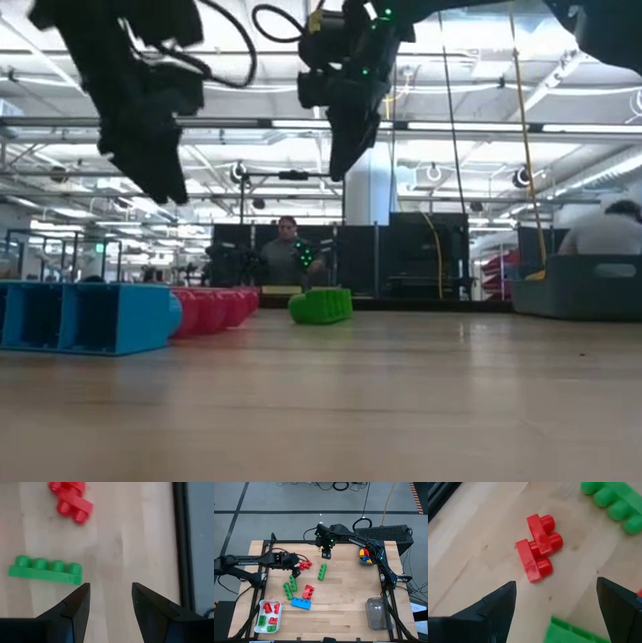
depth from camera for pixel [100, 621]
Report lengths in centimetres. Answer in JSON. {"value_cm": 29.2}
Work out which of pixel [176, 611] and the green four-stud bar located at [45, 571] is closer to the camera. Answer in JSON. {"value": "pixel [176, 611]"}
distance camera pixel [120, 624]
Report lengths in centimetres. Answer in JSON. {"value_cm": 29.6}
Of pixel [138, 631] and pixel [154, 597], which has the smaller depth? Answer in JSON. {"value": "pixel [154, 597]"}
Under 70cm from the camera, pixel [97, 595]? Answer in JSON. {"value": true}
